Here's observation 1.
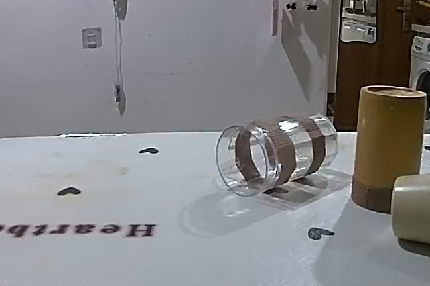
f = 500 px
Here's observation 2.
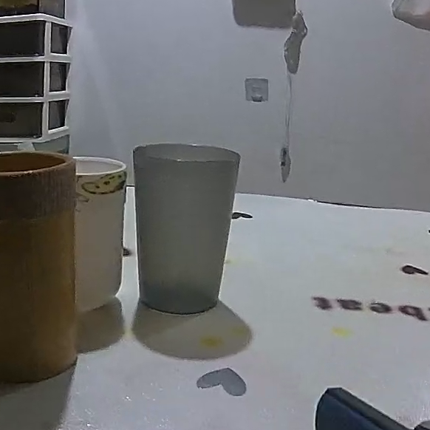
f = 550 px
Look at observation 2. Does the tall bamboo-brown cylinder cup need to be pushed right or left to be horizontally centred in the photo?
right

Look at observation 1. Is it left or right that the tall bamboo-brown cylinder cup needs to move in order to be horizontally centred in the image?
left

